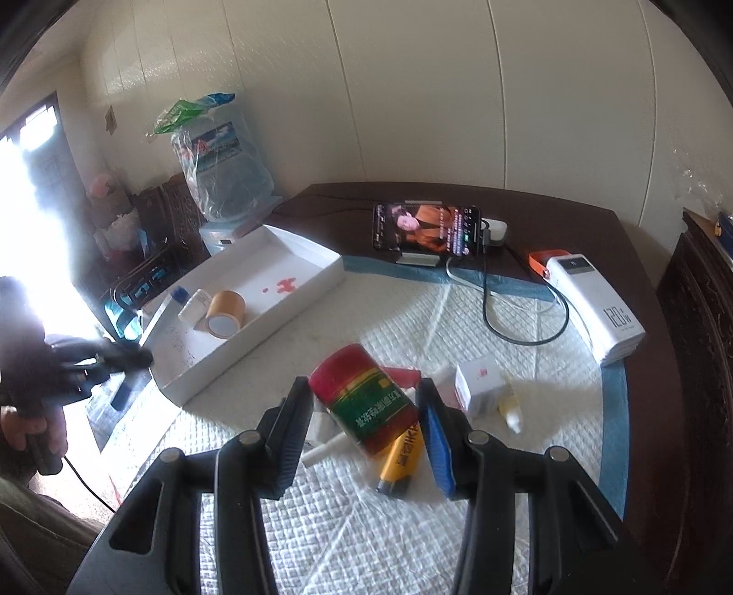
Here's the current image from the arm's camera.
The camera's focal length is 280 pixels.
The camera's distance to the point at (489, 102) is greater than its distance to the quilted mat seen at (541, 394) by 23.6 cm.
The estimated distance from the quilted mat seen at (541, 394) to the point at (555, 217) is 39.8 cm.
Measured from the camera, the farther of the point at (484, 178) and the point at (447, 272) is the point at (484, 178).
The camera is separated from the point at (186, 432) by 25.8 cm.
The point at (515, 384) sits 23.6 cm from the camera.
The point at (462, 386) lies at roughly 21.2 cm from the camera.
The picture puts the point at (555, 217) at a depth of 44.0 cm.
